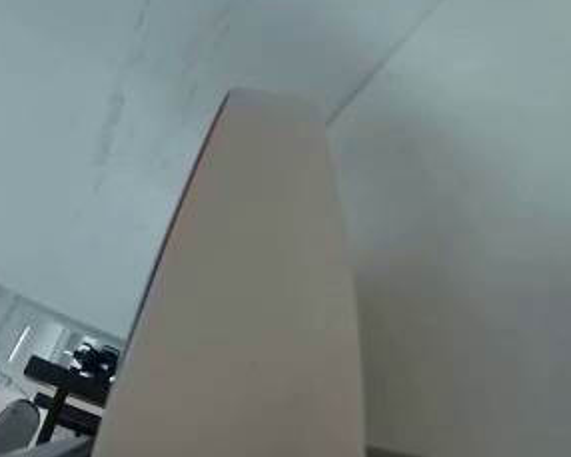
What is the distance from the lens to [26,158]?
1.480 ft

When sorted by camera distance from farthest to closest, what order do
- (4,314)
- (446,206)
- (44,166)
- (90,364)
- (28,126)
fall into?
(90,364) > (4,314) > (44,166) > (28,126) > (446,206)

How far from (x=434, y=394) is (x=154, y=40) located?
48.6 centimetres

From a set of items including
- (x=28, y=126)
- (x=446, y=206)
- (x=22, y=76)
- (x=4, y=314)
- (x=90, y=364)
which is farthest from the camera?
(x=90, y=364)

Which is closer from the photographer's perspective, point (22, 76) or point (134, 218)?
point (22, 76)

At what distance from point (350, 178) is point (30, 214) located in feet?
2.17

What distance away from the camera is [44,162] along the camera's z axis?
0.46 meters

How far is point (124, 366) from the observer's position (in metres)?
0.07

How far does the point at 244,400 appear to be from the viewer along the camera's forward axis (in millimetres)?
77

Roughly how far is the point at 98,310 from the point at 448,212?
90.6cm

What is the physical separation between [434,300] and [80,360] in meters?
6.59

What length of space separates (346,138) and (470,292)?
269 millimetres

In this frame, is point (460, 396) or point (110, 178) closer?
point (460, 396)

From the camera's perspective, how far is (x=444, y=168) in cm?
25.0

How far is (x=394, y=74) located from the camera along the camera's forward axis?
0.37 meters

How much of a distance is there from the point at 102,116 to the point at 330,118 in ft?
1.15

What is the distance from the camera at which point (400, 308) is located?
8.76 inches

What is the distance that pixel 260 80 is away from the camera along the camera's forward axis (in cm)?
41.7

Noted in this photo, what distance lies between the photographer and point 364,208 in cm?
31.3

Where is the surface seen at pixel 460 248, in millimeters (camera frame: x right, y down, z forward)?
(121, 10, 206)

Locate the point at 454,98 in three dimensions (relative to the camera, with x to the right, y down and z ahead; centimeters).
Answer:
(15.6, -12.1, 27.2)

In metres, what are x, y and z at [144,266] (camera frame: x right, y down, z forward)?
(-0.324, 0.081, 0.645)
